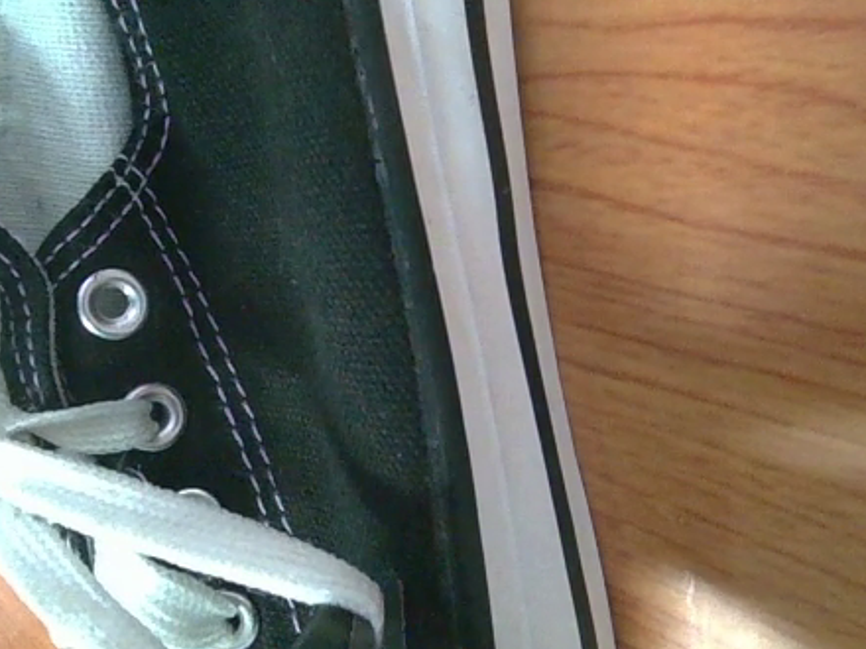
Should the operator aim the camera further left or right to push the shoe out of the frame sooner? right
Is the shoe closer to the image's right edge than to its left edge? no
